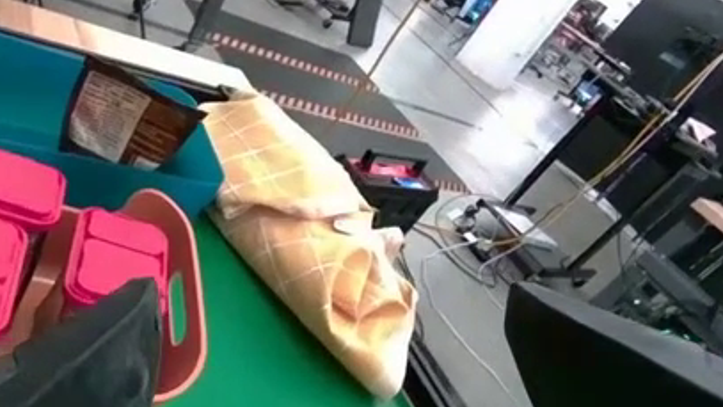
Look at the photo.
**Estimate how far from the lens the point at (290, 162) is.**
Depth: 19.4 inches.

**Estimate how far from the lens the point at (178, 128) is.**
Depth: 14.8 inches.

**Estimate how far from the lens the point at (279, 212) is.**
Depth: 18.0 inches.

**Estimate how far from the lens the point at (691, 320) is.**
Depth: 99.8 inches.

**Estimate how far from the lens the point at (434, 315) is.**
Depth: 92.0 inches.

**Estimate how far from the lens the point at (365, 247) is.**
Depth: 18.4 inches.

